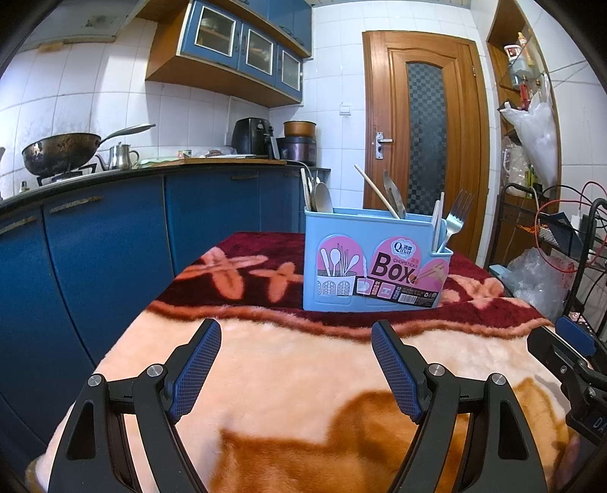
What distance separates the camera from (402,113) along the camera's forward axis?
1.16m

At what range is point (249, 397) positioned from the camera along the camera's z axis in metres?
0.15

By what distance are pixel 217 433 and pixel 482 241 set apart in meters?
1.69

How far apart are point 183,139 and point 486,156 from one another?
184.4cm

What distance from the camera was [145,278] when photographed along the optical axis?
592 millimetres

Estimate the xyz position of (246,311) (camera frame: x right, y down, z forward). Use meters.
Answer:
(-0.060, 0.060, 0.261)

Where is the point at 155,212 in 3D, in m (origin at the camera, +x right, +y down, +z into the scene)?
(-0.417, -0.136, 0.584)

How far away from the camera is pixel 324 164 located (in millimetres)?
1601

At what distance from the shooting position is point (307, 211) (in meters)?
0.26

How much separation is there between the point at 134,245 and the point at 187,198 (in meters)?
0.23

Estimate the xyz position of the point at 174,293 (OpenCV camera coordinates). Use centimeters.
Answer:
(-17.1, 4.7, 29.0)

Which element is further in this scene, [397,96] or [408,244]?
[397,96]

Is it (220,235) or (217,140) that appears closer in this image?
(220,235)

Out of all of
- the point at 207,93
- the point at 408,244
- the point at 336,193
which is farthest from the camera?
the point at 336,193

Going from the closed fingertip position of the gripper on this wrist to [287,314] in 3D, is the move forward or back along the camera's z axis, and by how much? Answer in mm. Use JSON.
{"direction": "forward", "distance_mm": 129}

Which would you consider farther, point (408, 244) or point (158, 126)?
point (158, 126)

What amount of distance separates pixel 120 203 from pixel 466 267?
0.84 meters

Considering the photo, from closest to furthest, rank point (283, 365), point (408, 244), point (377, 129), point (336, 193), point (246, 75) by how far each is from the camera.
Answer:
1. point (283, 365)
2. point (408, 244)
3. point (246, 75)
4. point (377, 129)
5. point (336, 193)

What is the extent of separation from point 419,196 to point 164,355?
60.46 inches

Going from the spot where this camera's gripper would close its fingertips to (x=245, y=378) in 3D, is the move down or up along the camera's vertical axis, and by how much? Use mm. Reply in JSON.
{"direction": "down", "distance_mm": 62}

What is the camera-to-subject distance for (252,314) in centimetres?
25.6

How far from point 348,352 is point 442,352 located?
0.323 feet

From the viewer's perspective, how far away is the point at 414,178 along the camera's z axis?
1.30m

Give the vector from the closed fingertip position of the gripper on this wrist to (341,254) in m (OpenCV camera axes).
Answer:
(0.046, -0.040, 0.117)

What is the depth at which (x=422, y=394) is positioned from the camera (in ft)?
0.20

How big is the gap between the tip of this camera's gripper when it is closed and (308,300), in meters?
0.15

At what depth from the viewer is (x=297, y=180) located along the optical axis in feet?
4.19
